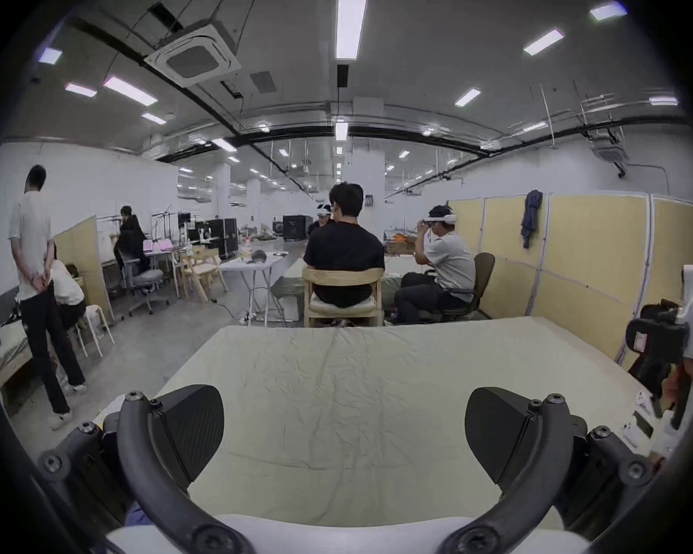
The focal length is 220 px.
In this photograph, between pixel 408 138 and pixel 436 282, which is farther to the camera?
pixel 408 138

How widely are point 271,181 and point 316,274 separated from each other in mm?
7875

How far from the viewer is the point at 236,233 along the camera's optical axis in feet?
21.11

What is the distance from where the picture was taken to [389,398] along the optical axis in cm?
58.7

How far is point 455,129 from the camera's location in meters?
5.91

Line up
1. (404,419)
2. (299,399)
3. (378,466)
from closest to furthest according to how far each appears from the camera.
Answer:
(378,466) < (404,419) < (299,399)

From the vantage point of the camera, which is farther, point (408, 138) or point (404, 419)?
point (408, 138)

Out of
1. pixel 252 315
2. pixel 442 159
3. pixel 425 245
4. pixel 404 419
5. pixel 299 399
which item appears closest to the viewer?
pixel 404 419

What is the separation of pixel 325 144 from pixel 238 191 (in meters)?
3.73

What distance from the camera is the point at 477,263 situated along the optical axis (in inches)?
63.60

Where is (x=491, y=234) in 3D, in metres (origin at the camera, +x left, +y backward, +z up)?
(-1.638, -2.070, 0.492)

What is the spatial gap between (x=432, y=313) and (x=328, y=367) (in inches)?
41.94

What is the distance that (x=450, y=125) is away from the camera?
587.9cm

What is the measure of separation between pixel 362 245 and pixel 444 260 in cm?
69.0

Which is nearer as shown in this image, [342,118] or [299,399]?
[299,399]

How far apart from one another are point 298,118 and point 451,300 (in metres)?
6.43

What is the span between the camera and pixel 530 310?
143.6 centimetres

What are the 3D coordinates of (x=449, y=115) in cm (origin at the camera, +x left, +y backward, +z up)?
(-365.2, -570.5, 576.6)

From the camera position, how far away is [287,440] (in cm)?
43.3

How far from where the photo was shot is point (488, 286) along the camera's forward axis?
2.12 meters

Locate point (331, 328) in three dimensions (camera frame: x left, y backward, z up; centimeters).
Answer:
(7.5, -104.2, -25.4)

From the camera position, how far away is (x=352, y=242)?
4.204 ft

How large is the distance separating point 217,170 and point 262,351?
26.273 ft
